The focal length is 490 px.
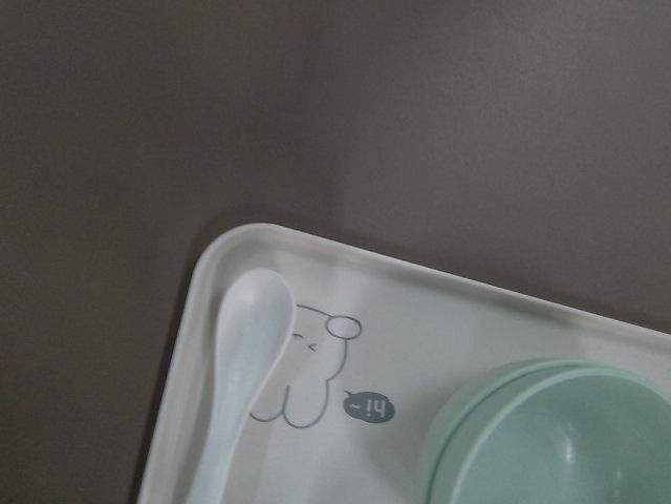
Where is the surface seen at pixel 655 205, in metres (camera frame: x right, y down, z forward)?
(0.186, -0.029, 0.283)

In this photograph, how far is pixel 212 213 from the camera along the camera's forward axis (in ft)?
0.815

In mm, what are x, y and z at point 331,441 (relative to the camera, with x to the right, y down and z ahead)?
(-2, 99, 258)

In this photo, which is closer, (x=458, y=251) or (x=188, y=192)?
(x=188, y=192)

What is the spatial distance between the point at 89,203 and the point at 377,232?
14.6 centimetres

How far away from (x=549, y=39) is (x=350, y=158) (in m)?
0.132

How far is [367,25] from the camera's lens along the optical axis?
0.258 metres

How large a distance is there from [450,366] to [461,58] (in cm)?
16.8

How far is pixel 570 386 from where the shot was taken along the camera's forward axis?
23.7cm

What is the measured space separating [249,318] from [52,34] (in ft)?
0.551

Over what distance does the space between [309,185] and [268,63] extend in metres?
0.065

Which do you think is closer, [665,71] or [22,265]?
[22,265]

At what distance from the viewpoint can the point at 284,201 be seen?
25.3 cm

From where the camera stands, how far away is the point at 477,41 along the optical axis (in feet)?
0.873

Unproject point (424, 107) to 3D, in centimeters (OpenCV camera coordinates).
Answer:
(4.7, -7.9, 26.3)

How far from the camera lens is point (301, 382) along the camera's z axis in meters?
0.255

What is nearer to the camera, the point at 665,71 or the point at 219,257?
the point at 219,257

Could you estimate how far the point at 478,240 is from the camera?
0.268 meters

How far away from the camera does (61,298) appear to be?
0.784 feet

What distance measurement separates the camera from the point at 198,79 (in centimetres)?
24.6

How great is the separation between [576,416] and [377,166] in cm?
16.4
